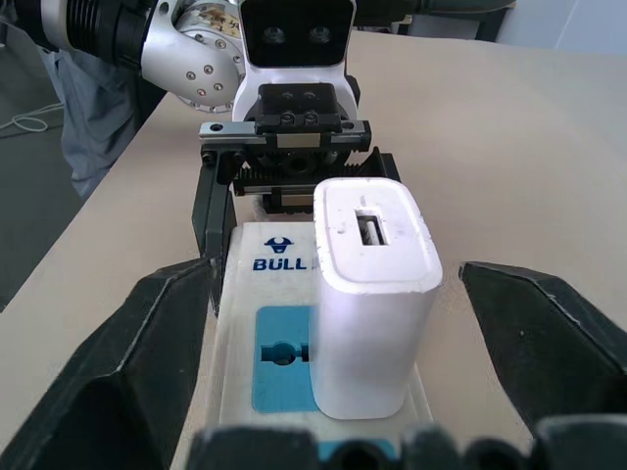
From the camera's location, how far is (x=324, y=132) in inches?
6.45

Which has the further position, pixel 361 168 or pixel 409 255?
pixel 361 168

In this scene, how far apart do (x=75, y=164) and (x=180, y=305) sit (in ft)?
3.321

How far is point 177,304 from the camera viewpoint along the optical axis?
77mm

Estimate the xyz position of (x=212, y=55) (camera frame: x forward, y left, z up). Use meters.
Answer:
(0.227, 0.056, 0.106)

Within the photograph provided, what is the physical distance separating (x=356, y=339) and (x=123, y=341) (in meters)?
0.048

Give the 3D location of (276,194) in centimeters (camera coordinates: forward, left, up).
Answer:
(18.5, 1.5, 1.9)

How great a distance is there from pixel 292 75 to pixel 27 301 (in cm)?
15.4

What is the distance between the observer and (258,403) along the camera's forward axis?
10.1cm

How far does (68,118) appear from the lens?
2.863 feet

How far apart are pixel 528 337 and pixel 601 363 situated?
15mm

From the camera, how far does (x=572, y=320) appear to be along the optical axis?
6.6 centimetres

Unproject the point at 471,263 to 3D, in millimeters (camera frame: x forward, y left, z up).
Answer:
(99, -42, -7)

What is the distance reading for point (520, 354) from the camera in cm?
7.7

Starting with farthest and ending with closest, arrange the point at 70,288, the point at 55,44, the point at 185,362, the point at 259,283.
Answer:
the point at 55,44 > the point at 70,288 > the point at 259,283 > the point at 185,362

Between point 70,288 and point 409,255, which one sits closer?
point 409,255

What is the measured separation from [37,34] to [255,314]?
224 millimetres

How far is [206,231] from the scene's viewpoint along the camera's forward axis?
0.503ft

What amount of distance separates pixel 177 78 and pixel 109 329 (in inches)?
8.30

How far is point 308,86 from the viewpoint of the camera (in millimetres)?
172

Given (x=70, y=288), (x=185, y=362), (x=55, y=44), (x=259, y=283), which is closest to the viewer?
(x=185, y=362)

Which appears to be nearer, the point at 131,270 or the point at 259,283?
the point at 259,283

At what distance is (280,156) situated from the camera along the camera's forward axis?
17.4cm
